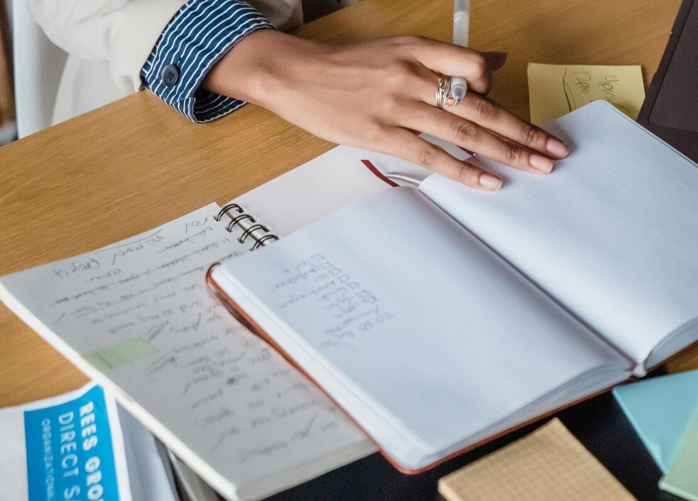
How long is the yellow sticky note at <581, 89> in actual size?
A: 15.0 cm
B: 7.2 cm
Answer: B
